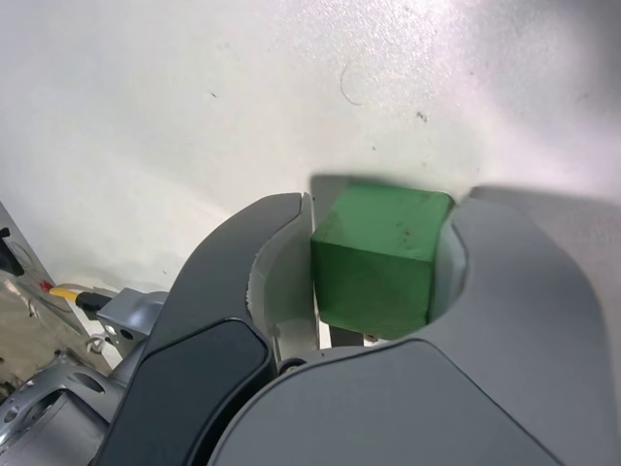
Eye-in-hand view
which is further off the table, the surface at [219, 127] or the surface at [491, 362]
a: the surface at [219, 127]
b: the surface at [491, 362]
b
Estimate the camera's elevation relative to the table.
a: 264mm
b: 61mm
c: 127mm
c
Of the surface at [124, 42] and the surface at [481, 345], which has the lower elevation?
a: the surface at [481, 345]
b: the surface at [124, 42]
b
